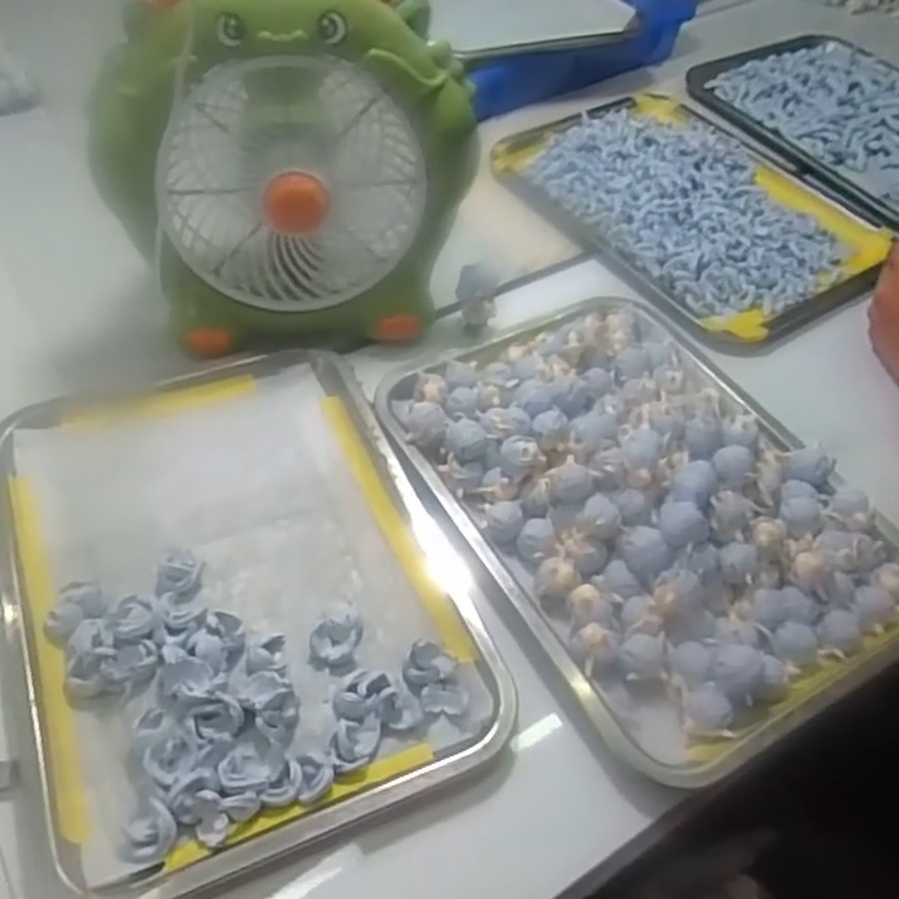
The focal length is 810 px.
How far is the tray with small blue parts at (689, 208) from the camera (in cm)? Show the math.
Edges: (544, 124), (831, 309)
True span ≈ 33.7 cm
Apparent span = √((831 - 544)² + (309 - 124)²) = 341 px
Depth = focal length · true span / apparent span = 810 · 33.7 / 341 = 80.0 cm
